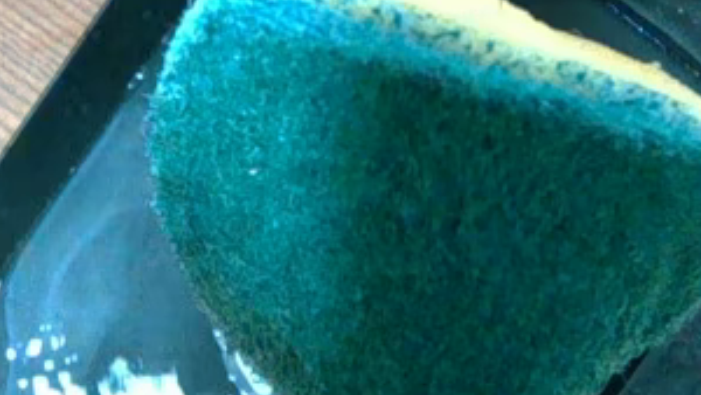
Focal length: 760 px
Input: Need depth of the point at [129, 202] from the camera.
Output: 0.258 m
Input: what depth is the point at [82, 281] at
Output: 0.260 m
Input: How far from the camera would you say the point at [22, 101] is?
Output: 0.258 m
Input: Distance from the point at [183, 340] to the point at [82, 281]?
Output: 0.038 m
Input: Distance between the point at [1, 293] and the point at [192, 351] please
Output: 0.065 m
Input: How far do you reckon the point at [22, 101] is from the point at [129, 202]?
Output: 0.048 m
